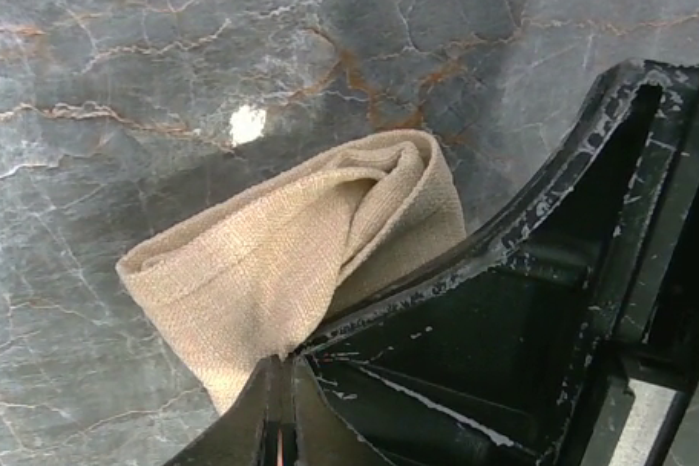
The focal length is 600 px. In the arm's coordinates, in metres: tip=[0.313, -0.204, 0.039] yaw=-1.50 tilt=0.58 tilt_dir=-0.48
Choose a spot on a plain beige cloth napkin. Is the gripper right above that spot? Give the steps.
Plain beige cloth napkin: pixel (238, 282)
Where the gripper would land: (249, 322)
Gap right in the picture: about -0.008 m
Gap up in the picture: about 0.023 m
Picture right, in the arm's axes = (cos(yaw), sin(yaw)) = (cos(-1.50), sin(-1.50)) = (0.071, -0.997)
Picture up, in the arm's axes = (-sin(yaw), cos(yaw)) = (0.997, 0.071)
Move = gap right * picture right + gap up * picture up = -0.008 * (0.071, -0.997) + 0.023 * (0.997, 0.071) = (0.022, 0.010) m
New position = tip + move = (0.313, -0.204) + (0.022, 0.010) = (0.335, -0.194) m
Length of the move = sqrt(0.022^2 + 0.010^2) = 0.024 m
Lined up (within 0.02 m)? 0.024 >= 0.02, so no
